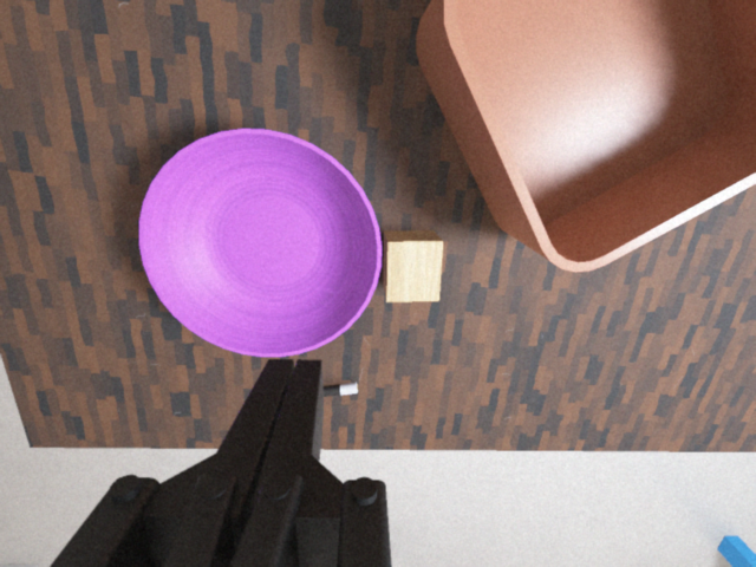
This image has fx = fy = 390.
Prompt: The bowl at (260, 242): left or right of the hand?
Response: left

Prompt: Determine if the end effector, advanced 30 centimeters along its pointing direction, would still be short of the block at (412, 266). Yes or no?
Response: no

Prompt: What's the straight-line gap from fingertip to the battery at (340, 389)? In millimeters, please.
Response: 278 millimeters

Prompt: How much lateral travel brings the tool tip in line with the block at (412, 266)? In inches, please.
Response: right 2.1 inches

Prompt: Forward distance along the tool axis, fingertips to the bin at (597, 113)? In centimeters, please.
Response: 24.1 centimeters

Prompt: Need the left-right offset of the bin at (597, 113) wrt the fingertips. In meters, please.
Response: right 0.201 meters

